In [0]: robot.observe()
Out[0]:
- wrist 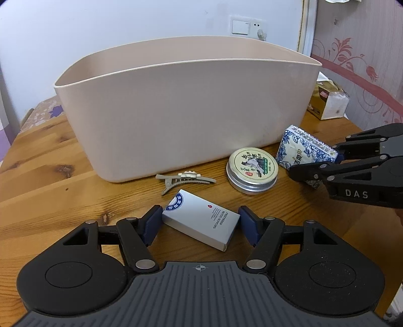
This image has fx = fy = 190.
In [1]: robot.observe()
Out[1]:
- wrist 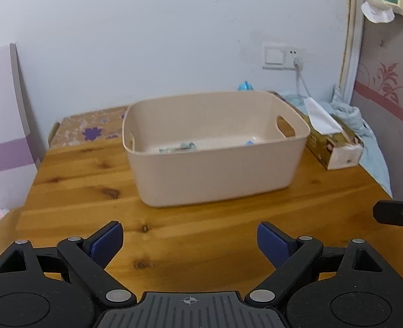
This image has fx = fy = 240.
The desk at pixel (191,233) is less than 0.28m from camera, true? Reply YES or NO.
NO

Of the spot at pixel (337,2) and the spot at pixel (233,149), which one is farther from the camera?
The spot at pixel (337,2)

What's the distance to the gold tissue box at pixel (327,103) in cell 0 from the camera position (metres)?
Around 0.279m

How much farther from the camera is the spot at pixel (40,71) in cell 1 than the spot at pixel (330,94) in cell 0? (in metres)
0.327m

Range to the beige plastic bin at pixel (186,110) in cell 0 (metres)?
Around 0.144m

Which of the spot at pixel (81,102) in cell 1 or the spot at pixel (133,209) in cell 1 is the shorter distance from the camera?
The spot at pixel (133,209) in cell 1

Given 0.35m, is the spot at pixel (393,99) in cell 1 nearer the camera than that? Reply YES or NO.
NO

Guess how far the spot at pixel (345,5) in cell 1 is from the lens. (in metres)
Around 0.687m

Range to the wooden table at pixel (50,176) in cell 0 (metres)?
Around 0.198m

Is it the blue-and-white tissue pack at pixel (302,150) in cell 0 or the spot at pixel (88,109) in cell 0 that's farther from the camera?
The blue-and-white tissue pack at pixel (302,150) in cell 0

